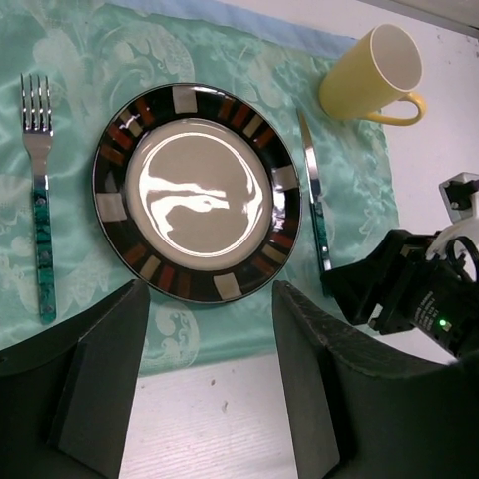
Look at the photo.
Query: What width must the gripper clear to close on the yellow mug near (372, 75)? Roughly is fine.
Result: 4 inches
Query: Depth check: which is nearer the camera, the green-handled fork near (41, 210) or the yellow mug near (372, 75)?
Result: The green-handled fork
Query: Checking: how far is the dark-rimmed plate near (197, 192) from my camera right now? Roughly is fine.
Result: 16 inches
Query: The green-handled knife near (313, 200) — depth? Roughly is fine.
Result: 18 inches
